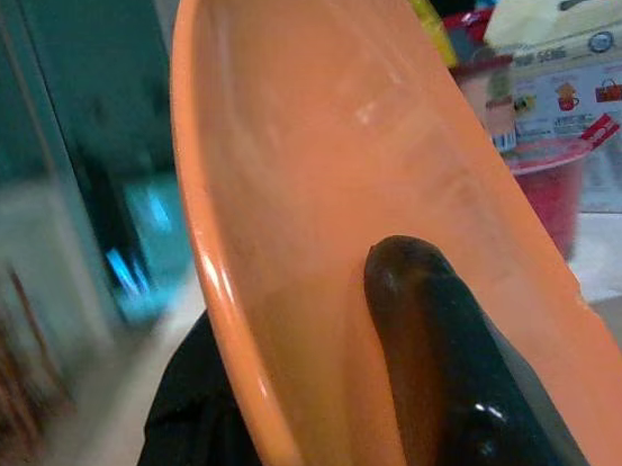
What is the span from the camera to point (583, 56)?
0.366 meters

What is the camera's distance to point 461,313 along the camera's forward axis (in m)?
0.068

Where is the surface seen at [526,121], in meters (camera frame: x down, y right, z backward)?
(-0.102, 0.196, -0.418)

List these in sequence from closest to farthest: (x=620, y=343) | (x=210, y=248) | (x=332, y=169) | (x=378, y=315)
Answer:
1. (x=210, y=248)
2. (x=378, y=315)
3. (x=332, y=169)
4. (x=620, y=343)

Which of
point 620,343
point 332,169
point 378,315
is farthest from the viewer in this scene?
point 620,343

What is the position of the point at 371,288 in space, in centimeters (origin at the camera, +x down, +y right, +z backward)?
(1.1, 1.2, -9.3)

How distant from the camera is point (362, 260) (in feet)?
0.350

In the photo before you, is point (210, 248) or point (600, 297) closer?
point (210, 248)

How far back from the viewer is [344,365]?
0.284 feet

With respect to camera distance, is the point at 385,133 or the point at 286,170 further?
the point at 385,133

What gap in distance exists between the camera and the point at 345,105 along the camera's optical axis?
13.1 cm

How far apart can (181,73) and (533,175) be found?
0.965 feet

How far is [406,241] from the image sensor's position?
9.2cm

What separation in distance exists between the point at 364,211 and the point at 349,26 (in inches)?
2.52

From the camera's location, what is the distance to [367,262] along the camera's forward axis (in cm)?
9.9

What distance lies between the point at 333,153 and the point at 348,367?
55mm

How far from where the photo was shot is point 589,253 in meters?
0.337

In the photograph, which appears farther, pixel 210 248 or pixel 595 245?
pixel 595 245

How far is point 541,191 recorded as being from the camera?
1.025ft

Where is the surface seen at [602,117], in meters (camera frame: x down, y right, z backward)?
(-0.095, 0.238, -0.376)

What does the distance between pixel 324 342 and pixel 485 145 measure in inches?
5.84

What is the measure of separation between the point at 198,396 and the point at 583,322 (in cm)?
18.7
